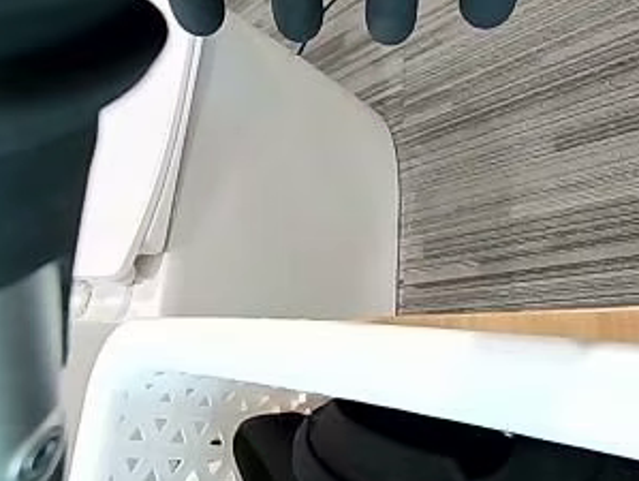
The spot at (565, 127) to the spot at (486, 264), how far (mm)?

Around 171 mm.

What's the z-distance of the spot at (586, 26) from the camera (mm)?

Around 692 mm.

Now find how far the spot at (176, 343) is from the spot at (120, 199). (Unit: mm)

Around 459 mm.

Can you estimate how far the spot at (586, 26) is from the spot at (631, 120) (mm)?

Around 122 mm.

Looking at this photo, what's the depth of the spot at (565, 127) (mm)?

Around 695 mm.

